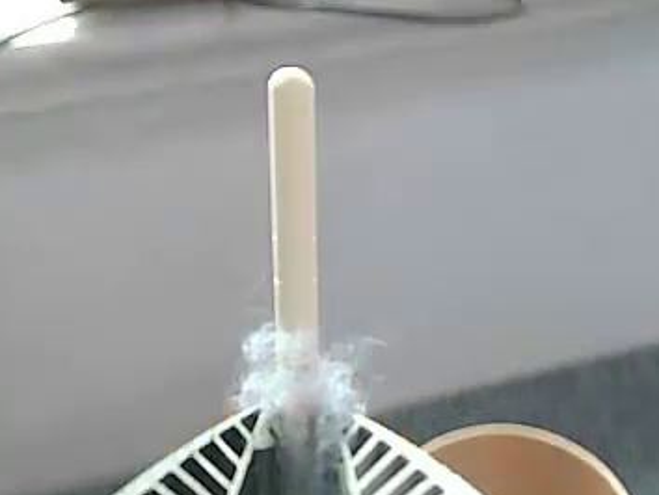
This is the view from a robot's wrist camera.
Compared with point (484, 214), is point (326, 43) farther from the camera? No
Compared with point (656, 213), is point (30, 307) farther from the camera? No
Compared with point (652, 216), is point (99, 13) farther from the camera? No
